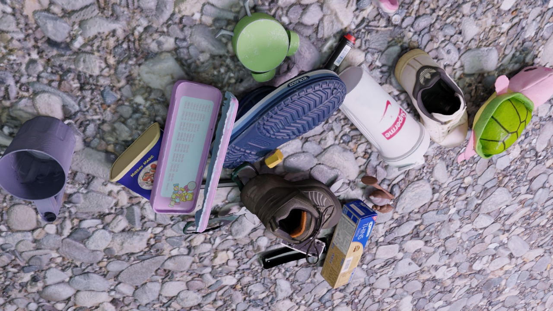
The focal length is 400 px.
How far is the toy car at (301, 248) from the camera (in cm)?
84.5
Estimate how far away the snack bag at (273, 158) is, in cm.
68.5
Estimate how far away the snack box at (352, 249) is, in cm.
86.6
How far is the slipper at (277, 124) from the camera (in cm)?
62.9
